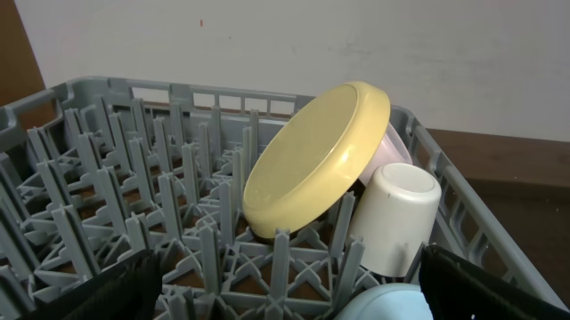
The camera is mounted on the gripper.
<question>Align with the round yellow plate at (317,155): left or right?</question>
<answer>Right!</answer>
<question>Distance from the jaw tips to the round yellow plate at (317,155) along the approach axis (centimeters)? Round it.</question>
<answer>Still 14cm.</answer>
